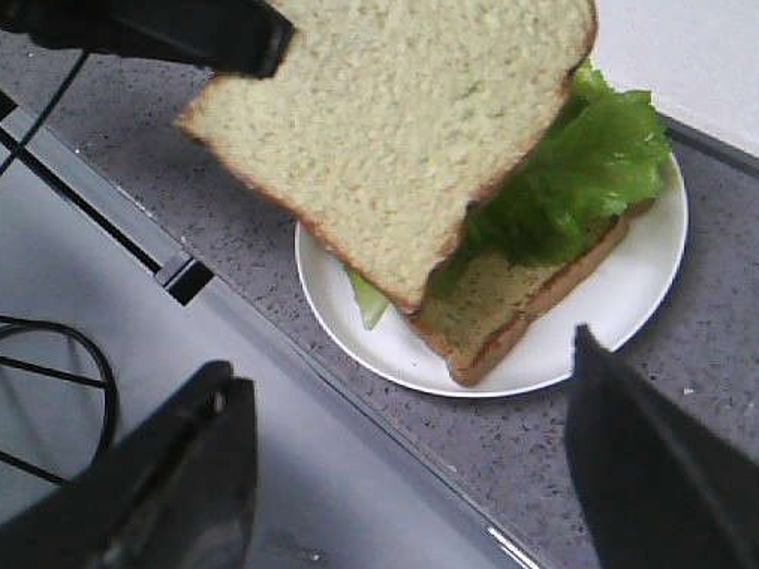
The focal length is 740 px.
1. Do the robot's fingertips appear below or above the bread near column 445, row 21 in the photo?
In the photo, the robot's fingertips are below the bread near column 445, row 21.
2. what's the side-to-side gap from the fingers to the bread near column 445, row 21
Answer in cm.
1.4 centimeters to the right, approximately.
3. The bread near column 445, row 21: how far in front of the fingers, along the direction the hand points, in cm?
16.5 centimeters along the approach axis.
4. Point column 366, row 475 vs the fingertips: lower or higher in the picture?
Point column 366, row 475 is lower in the picture.
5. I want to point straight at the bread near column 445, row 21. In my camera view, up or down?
Needs to go up.
